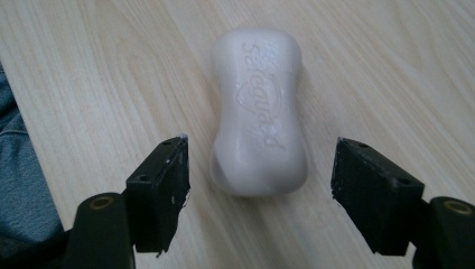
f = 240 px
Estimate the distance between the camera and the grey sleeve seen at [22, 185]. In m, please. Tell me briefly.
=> That's 0.211 metres.
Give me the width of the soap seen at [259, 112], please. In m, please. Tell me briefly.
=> Around 0.039 metres across.
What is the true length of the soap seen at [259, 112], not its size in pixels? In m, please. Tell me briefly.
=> It measures roughly 0.088 metres.
